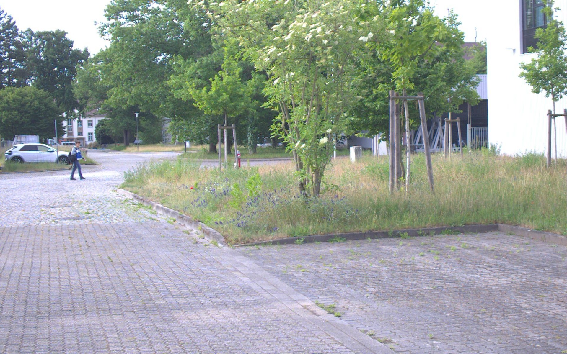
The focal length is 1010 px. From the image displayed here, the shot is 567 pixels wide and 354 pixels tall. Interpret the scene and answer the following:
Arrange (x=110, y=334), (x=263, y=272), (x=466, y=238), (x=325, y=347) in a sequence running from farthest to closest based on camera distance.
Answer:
(x=466, y=238) > (x=263, y=272) > (x=110, y=334) > (x=325, y=347)

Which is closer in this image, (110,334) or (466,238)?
(110,334)

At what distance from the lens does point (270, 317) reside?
9511 mm

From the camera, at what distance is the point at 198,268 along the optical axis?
12.8m

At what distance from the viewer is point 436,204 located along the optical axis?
1614 centimetres

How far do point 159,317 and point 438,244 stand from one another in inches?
234

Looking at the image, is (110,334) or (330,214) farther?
(330,214)

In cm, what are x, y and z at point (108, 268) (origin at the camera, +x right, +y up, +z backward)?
(-222, -121, -1293)

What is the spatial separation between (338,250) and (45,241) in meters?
5.15

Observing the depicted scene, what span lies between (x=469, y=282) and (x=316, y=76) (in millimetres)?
5452

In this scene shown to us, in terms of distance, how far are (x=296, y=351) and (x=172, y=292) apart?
3.20 meters

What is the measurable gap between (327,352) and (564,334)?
1947mm

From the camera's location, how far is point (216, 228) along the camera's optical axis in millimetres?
16483

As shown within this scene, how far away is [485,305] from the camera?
966cm

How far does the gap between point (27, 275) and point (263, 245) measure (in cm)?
370

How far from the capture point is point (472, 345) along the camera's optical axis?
26.3 ft

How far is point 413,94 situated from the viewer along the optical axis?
1788 cm

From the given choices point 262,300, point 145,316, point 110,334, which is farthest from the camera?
point 262,300

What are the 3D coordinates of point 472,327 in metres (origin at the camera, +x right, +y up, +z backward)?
(1.64, -1.31, -8.66)

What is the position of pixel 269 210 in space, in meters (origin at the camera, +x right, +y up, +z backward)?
(-0.19, -0.58, -15.82)

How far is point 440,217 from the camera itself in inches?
613

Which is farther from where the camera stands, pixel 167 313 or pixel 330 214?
pixel 330 214

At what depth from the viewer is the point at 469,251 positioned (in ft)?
44.6
